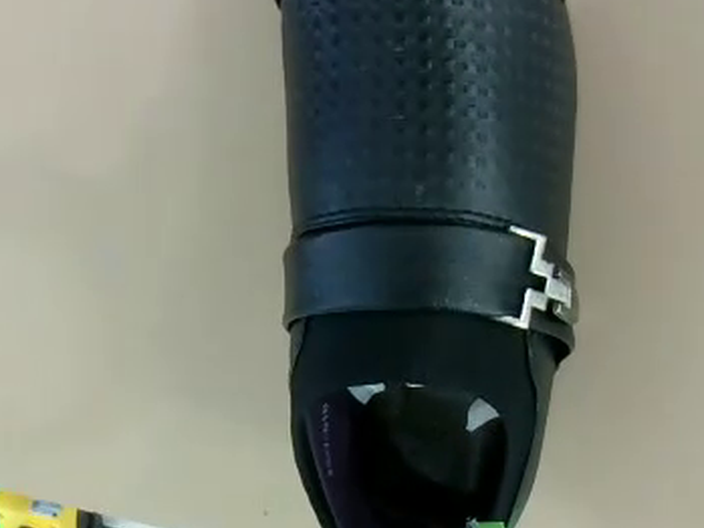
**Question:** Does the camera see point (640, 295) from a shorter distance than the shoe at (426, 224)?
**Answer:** No

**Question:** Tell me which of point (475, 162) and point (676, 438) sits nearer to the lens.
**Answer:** The nearer one is point (475, 162).

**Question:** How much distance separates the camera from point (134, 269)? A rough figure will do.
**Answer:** Approximately 30 cm.

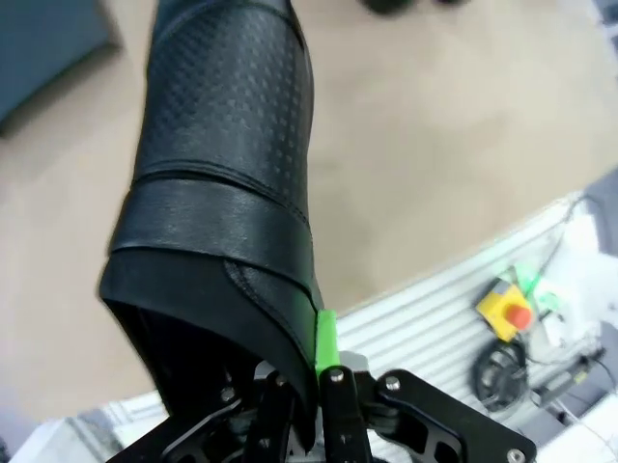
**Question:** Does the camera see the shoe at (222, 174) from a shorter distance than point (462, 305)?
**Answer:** Yes

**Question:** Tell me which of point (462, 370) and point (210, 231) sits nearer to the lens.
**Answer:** The nearer one is point (210, 231).

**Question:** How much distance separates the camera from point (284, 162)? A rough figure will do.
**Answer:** Approximately 11 cm.

